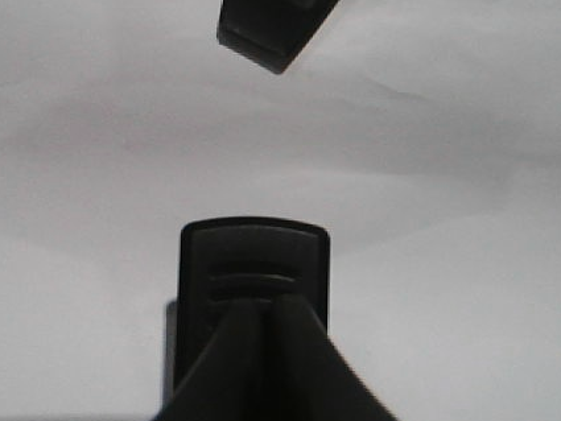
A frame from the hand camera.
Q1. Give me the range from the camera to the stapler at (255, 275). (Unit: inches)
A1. 5.1 inches

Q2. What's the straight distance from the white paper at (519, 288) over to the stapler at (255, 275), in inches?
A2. 5.0 inches

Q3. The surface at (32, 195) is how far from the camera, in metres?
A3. 0.226 metres

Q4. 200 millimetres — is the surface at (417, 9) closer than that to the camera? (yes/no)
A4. no

